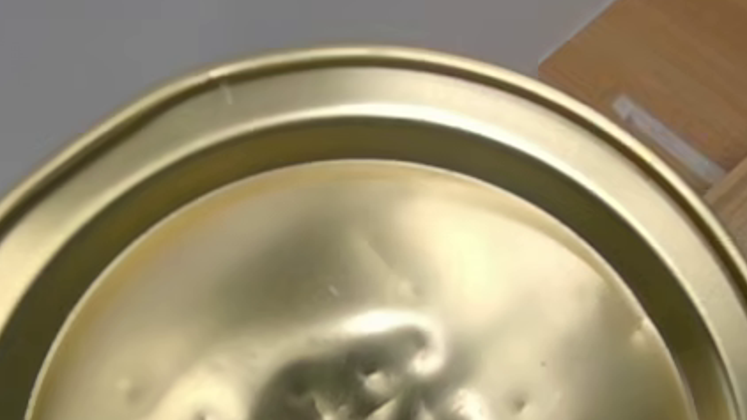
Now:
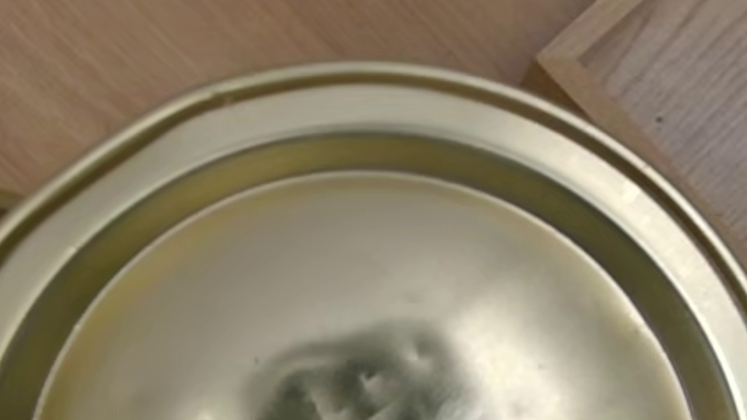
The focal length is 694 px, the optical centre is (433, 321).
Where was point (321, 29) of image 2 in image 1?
hidden
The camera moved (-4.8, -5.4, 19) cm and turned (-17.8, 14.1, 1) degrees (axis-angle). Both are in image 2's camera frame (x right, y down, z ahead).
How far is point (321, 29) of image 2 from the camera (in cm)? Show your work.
In image 1: hidden, so can't triangulate
Depth by eye ≈ 20.3 cm
